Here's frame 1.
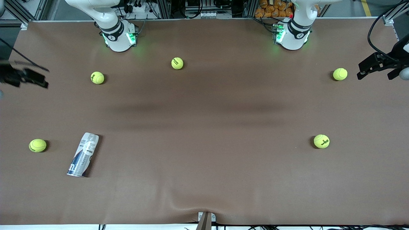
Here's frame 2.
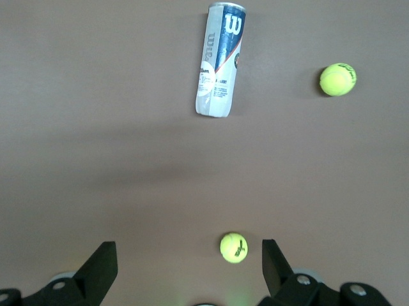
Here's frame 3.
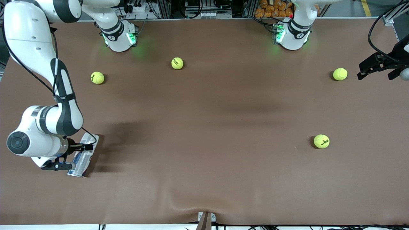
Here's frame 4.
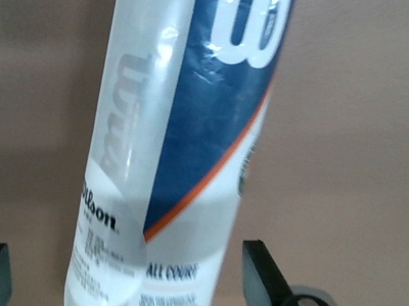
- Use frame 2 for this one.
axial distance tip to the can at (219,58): 33 cm.
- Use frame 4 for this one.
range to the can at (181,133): 14 cm.
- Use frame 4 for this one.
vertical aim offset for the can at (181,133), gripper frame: Up 5 cm.
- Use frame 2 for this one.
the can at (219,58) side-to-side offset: Right 4 cm.
